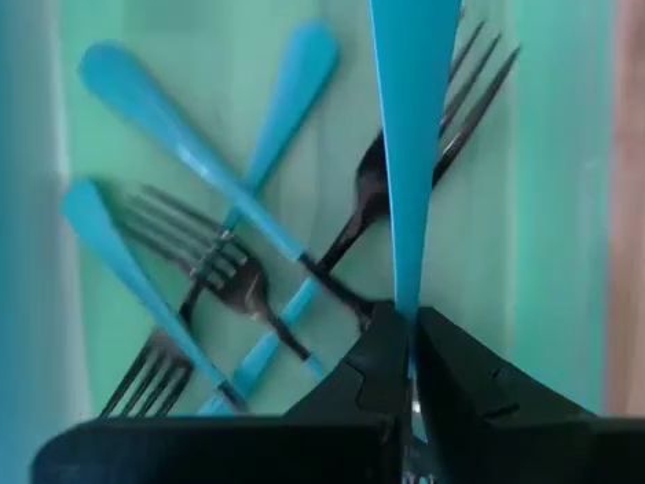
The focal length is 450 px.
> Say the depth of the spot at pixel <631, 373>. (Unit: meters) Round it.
0.13m.
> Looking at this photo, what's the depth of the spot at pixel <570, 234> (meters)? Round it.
0.13m.
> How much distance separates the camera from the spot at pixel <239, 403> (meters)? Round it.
0.16m.
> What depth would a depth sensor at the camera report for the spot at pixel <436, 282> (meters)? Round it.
0.14m.
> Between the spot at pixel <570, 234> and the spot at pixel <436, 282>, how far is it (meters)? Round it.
0.04m.
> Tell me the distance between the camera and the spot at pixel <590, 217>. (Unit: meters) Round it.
0.13m.
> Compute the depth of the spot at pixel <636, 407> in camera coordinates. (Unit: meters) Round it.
0.13m.
